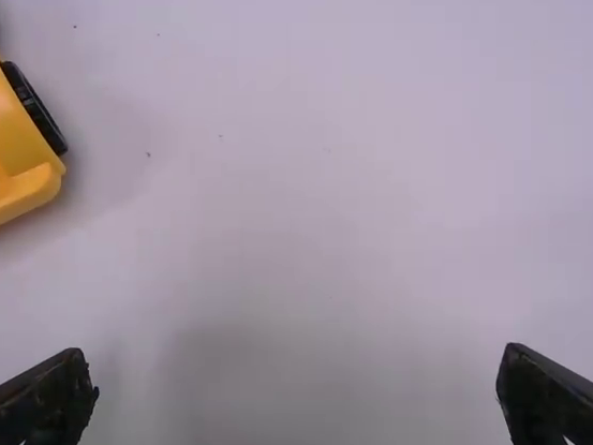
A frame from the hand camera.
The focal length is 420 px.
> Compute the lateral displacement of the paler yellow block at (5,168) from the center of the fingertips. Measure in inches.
Roughly 2.7 inches left for the paler yellow block at (5,168).
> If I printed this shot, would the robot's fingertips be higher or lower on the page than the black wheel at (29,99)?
The robot's fingertips are lower in the shot.
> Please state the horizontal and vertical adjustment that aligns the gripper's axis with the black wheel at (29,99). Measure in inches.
In the gripper frame, pointing the fingers straight at the black wheel at (29,99) calls for a shift of 2.5 inches left and 2.1 inches up.
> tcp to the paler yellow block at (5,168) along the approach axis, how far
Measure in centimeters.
2.2 centimeters more.
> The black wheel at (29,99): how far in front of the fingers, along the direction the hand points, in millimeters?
31 millimeters more.
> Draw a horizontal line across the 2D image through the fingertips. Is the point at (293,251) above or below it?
The point at (293,251) appears above the fingertips in the 2D image.
